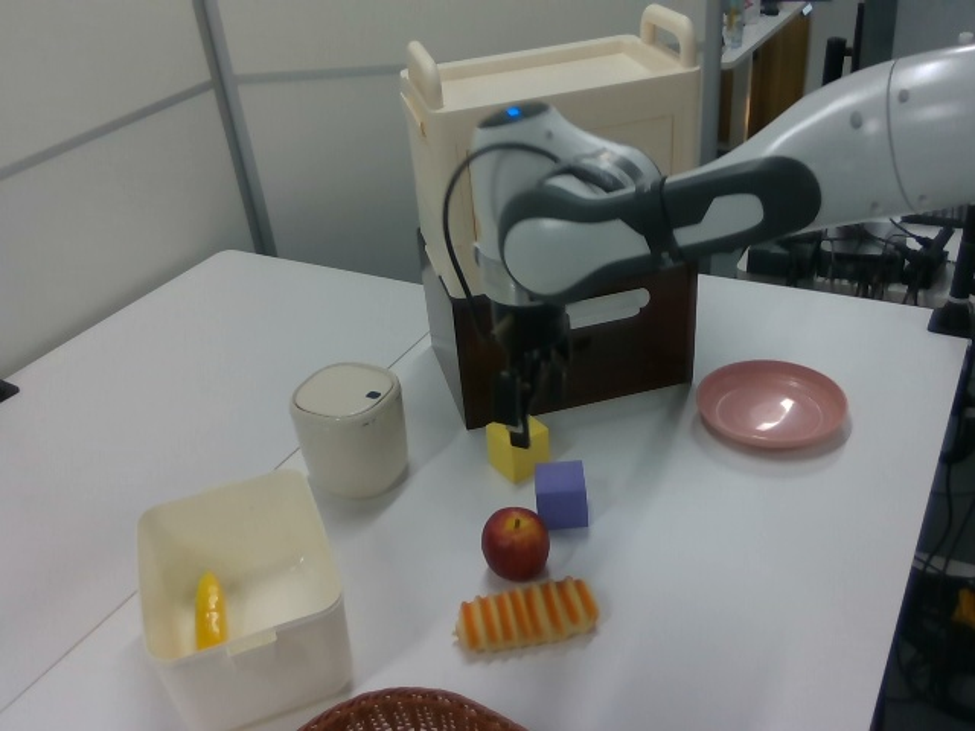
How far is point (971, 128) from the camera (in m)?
0.594
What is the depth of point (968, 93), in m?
0.593
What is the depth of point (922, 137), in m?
0.610
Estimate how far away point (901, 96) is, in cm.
61.8
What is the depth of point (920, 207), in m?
0.650
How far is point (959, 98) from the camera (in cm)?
59.6
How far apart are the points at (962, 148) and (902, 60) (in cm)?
8.2
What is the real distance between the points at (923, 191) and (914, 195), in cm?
0.7
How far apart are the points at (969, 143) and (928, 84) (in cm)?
4.8
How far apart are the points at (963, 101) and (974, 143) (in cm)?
2.8
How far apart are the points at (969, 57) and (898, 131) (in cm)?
6.2
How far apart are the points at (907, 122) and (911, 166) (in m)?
0.029
